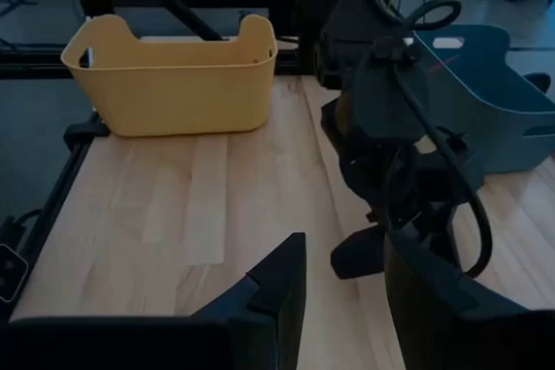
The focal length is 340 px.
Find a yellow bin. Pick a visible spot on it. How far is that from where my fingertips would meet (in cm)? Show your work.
Where the fingertips would meet: at (338, 244), depth ≈ 10.9 cm
Yellow bin: at (168, 88), depth ≈ 43.6 cm
Ahead = object depth − fingertip depth = 43.6 − 10.9 = 32.7 cm
Right of the fingertips ≈ -18.9 cm
Down from the fingertips ≈ -14.7 cm
Distance = √(ahead² + right² + down²) = √(32.7² + (-18.9)² + (-14.7)²) = 40.5 cm
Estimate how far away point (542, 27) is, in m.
3.420
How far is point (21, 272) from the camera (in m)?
0.326
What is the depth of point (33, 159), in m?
0.457
